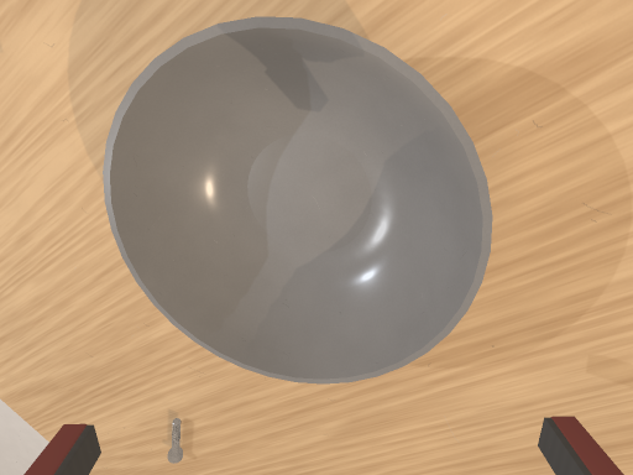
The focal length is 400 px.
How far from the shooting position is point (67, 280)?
0.854ft

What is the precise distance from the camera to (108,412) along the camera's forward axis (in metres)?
0.32

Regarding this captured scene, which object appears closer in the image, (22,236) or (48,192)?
(48,192)

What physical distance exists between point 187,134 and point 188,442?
25.2 centimetres

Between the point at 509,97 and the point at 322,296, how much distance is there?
122 mm

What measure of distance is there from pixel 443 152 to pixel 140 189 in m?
0.12

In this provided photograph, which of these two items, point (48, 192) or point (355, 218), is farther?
point (48, 192)

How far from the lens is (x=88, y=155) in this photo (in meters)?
0.21

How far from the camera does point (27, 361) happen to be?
31.2cm

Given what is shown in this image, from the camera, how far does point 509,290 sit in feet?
0.64

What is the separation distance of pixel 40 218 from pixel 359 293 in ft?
0.64

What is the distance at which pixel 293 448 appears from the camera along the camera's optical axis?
28.9cm

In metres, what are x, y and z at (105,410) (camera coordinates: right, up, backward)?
(-0.167, -0.136, -0.319)

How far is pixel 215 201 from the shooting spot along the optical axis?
0.651 ft

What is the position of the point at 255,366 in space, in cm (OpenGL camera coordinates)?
(-2.9, -6.1, -19.1)

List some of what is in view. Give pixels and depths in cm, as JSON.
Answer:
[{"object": "bolt", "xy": [176, 449], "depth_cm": 30.8}, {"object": "bowl", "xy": [297, 199], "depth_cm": 19.4}]

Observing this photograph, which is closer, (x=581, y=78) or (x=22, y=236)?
(x=581, y=78)

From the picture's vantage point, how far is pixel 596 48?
14.5 cm
